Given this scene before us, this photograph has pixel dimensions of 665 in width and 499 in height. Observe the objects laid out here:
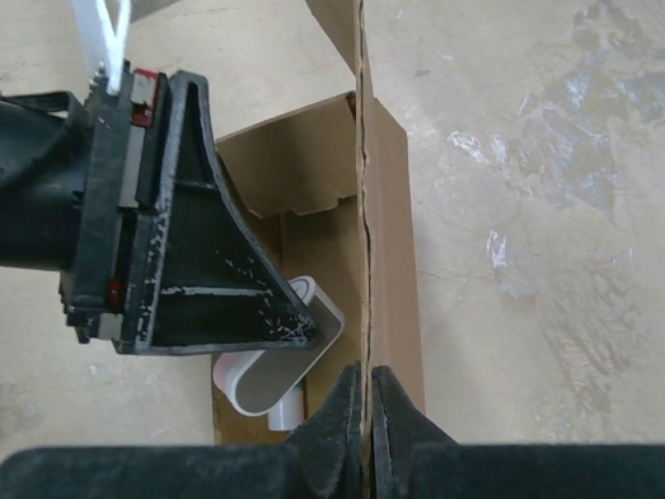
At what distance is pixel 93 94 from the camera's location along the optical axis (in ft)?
0.637

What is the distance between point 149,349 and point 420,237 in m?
0.198

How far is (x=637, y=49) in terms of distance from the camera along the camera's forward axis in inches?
14.92

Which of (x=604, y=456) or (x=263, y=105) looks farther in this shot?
(x=263, y=105)

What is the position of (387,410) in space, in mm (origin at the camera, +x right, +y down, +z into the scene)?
(10, 30, 103)

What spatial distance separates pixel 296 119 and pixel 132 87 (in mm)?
100

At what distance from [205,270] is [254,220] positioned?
4.31 inches

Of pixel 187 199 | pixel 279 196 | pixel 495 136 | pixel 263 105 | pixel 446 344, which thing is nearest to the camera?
pixel 187 199

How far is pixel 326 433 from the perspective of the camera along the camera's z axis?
0.301 ft

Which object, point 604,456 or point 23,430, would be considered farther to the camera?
point 23,430

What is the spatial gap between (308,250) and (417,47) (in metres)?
0.178

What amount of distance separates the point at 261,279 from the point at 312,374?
0.096 meters

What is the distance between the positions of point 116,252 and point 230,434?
0.140m

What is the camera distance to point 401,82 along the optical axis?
38.9cm

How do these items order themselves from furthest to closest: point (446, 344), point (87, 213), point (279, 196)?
point (446, 344)
point (279, 196)
point (87, 213)

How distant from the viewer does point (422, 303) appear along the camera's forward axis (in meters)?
0.337

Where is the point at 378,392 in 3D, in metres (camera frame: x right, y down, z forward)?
(0.010, 0.030, 0.115)

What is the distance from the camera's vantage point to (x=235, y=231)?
8.58 inches

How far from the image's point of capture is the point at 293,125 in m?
0.276

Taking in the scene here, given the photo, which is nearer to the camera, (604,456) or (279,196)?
(604,456)

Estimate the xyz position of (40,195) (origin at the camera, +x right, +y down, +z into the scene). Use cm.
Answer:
(-9.4, -1.7, 18.5)

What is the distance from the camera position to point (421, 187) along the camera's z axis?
0.364 m

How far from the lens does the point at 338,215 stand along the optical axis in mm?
317
